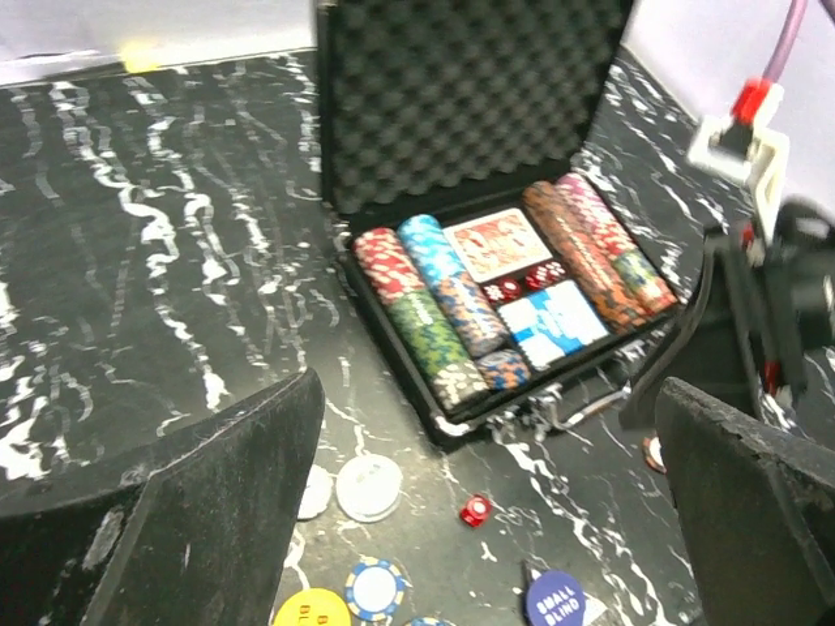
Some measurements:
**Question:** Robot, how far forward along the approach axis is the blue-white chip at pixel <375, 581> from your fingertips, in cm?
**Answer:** Counting only the direction the gripper points, the blue-white chip at pixel <375, 581> is ahead of the jaw tips by 2.9 cm.

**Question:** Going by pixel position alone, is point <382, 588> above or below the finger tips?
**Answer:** Point <382, 588> appears below the finger tips in the picture.

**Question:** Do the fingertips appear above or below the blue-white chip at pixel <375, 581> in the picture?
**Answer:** In the picture, the fingertips are above the blue-white chip at pixel <375, 581>.

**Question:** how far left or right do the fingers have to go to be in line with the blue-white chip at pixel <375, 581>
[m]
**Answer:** The side-to-side move that centers the gripper on the blue-white chip at pixel <375, 581> is 0.081 m to the left.

